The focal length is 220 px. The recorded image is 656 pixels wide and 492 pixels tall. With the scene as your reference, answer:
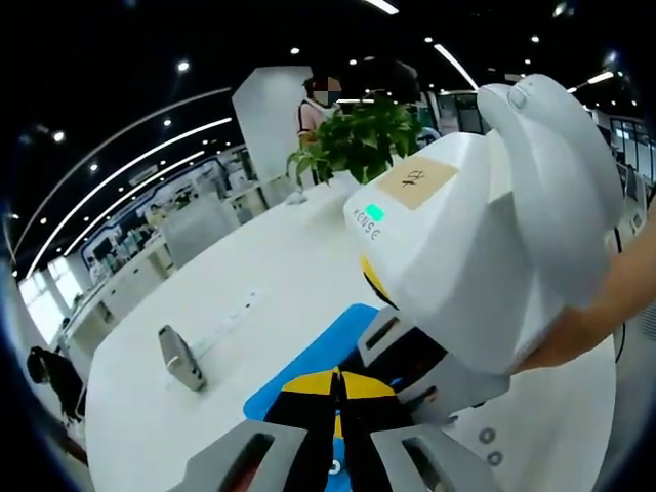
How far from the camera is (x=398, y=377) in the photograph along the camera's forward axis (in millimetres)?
114

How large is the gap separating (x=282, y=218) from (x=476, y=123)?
5.34m

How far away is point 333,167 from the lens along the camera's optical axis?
528 millimetres

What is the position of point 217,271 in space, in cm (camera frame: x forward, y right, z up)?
(55.7, -35.3, -1.7)

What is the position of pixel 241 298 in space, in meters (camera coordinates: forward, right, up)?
(0.406, -0.200, -0.069)

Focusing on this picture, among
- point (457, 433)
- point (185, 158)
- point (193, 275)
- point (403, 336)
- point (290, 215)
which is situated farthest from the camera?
point (185, 158)

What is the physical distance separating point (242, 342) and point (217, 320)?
0.349 feet

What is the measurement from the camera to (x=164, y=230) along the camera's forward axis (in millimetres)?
1094

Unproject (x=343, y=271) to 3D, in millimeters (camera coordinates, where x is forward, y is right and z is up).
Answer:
(390, 9, -10)

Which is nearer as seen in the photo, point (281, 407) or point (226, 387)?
point (281, 407)

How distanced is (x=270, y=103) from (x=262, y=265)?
3.20 m

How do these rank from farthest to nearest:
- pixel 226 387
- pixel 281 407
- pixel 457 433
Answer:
1. pixel 226 387
2. pixel 457 433
3. pixel 281 407

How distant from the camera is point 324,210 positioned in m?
0.72

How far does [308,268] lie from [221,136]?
4.92m

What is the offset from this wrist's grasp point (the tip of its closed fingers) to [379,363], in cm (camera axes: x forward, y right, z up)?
(-0.3, 2.0, 0.3)

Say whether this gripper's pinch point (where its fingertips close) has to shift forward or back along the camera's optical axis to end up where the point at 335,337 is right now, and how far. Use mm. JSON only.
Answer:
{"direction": "forward", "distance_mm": 104}

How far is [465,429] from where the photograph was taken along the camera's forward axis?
0.13 metres

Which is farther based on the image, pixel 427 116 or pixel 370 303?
pixel 427 116

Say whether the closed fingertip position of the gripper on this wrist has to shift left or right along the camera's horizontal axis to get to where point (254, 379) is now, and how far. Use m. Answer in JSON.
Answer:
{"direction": "left", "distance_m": 0.114}

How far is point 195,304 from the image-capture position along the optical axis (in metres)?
0.44

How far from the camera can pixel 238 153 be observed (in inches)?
155.25

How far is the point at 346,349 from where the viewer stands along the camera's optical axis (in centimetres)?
23.1

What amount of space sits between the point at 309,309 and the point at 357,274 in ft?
0.34

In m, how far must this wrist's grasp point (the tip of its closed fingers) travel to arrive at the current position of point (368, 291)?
0.22

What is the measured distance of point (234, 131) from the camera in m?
3.68

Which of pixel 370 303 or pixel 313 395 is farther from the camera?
pixel 370 303

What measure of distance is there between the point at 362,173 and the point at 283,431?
55.5 centimetres
